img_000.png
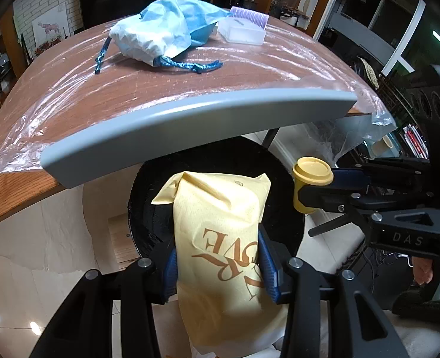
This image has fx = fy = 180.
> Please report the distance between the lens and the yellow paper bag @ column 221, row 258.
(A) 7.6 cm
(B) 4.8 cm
A
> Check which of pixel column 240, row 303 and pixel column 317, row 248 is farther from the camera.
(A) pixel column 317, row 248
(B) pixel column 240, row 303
A
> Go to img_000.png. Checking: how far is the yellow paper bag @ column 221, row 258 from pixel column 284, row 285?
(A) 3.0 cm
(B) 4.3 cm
A
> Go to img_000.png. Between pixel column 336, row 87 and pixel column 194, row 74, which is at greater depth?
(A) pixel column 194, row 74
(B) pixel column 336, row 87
B
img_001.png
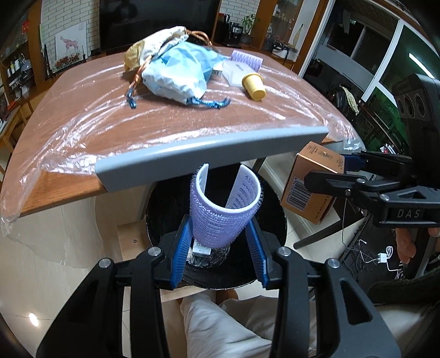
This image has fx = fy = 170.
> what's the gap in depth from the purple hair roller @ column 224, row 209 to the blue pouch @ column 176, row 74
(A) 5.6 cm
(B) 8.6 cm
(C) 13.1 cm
B
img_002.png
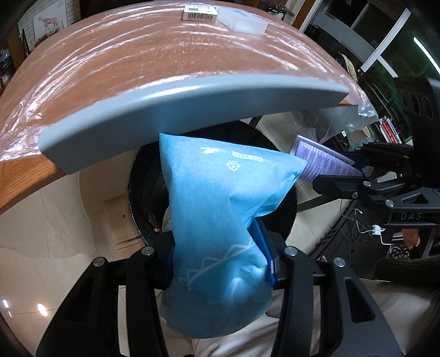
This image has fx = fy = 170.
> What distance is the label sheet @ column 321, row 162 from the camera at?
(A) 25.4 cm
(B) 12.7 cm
B
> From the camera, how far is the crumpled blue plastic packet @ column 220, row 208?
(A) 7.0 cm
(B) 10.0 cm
A
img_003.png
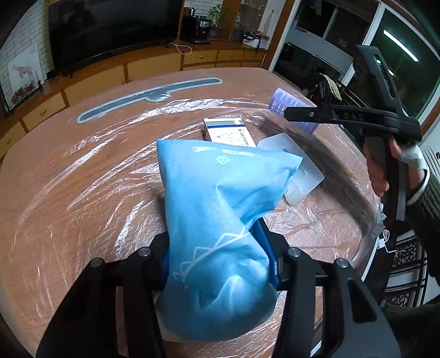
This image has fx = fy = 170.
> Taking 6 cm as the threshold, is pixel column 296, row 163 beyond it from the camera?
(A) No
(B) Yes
B
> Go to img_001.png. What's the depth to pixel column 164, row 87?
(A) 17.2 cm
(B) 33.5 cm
A
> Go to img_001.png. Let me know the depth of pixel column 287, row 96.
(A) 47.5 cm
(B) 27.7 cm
B
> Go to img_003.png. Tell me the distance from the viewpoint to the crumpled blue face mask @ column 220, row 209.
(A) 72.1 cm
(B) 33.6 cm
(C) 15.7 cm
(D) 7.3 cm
D
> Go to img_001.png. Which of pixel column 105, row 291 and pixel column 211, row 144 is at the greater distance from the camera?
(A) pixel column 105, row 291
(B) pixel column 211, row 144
B
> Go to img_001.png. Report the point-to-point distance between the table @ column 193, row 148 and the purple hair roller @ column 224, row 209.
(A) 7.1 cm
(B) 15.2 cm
A
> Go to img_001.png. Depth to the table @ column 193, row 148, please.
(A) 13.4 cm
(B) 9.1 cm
A
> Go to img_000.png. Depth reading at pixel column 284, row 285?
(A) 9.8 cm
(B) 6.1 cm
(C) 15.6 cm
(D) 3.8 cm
B
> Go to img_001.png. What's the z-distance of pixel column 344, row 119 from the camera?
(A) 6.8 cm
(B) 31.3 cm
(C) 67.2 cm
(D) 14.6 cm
B
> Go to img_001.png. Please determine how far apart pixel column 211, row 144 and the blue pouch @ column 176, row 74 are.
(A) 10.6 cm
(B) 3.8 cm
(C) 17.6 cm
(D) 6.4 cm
A
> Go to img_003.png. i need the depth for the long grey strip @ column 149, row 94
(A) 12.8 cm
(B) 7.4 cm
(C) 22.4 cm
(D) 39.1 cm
C
